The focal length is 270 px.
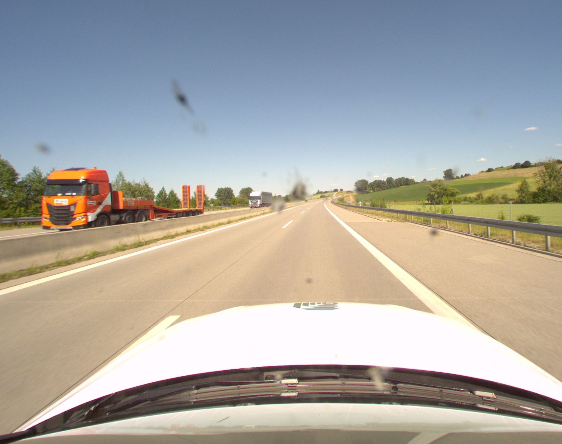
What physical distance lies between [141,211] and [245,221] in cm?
928

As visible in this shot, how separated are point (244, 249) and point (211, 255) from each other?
111cm

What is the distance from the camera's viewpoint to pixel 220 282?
5.55 m

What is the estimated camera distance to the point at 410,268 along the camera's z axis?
5872 mm

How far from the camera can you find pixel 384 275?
18.0 feet

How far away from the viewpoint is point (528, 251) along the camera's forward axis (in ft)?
23.7

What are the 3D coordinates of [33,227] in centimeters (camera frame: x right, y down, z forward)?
(-1829, 26, 2290)

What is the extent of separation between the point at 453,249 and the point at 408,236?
291cm

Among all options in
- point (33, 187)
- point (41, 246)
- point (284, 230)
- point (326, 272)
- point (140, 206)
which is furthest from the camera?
point (33, 187)

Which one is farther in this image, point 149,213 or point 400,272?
point 149,213

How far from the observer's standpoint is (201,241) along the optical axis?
11.5 metres

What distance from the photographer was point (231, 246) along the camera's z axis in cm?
985

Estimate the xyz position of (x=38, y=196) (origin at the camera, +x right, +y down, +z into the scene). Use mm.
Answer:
(-21902, -2424, 27659)

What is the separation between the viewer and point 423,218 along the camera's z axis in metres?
16.7

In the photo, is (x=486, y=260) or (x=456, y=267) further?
(x=486, y=260)

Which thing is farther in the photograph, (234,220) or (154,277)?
(234,220)

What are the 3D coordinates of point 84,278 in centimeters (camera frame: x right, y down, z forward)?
(-392, 110, 614)

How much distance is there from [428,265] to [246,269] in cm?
416

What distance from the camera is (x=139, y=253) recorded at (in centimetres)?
915

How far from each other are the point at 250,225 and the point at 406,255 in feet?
40.7

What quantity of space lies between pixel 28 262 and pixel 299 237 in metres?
8.12

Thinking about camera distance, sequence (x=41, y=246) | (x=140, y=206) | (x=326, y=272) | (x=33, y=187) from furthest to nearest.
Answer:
(x=33, y=187)
(x=140, y=206)
(x=41, y=246)
(x=326, y=272)

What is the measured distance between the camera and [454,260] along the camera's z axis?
6422mm
